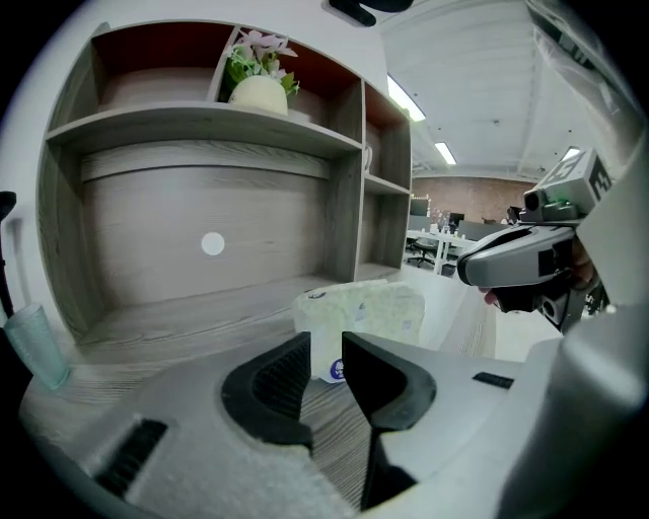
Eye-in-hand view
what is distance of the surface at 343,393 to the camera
132 mm
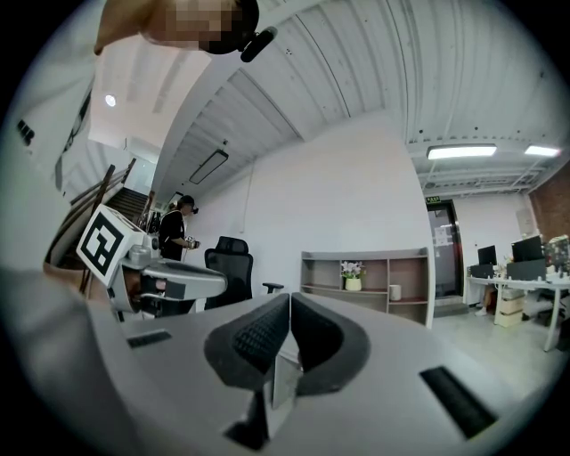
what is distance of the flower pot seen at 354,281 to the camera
797 mm
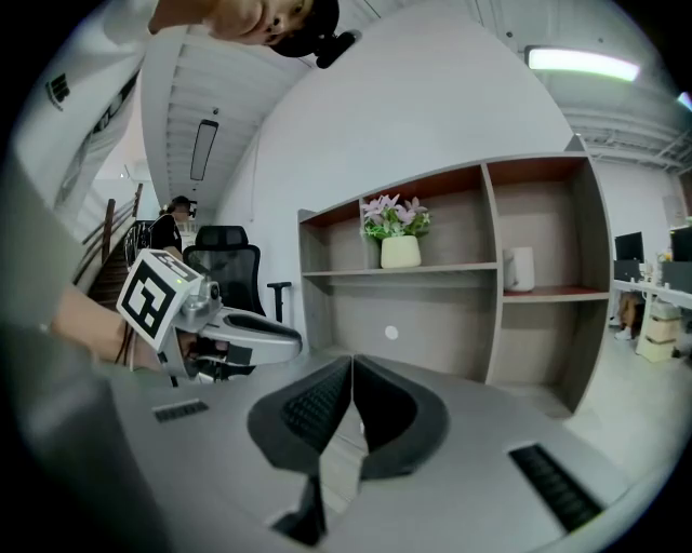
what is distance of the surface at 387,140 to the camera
497 mm
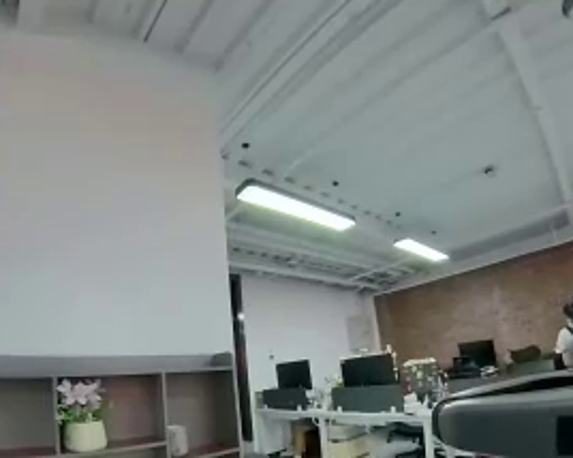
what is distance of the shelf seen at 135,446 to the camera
688 mm
